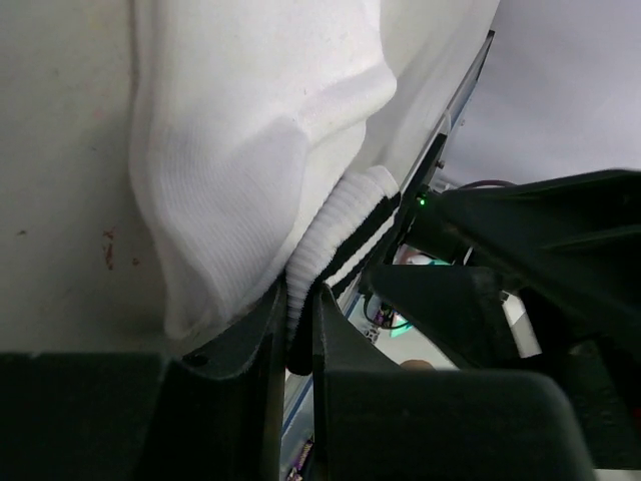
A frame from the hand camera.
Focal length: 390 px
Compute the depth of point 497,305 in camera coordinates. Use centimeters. about 21.2 centimeters
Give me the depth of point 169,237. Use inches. about 3.1 inches
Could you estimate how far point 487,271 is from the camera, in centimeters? about 22.1 centimeters
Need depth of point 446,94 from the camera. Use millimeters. about 376 millimeters
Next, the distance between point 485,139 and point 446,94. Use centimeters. about 30.9 centimeters
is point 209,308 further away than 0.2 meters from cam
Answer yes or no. no
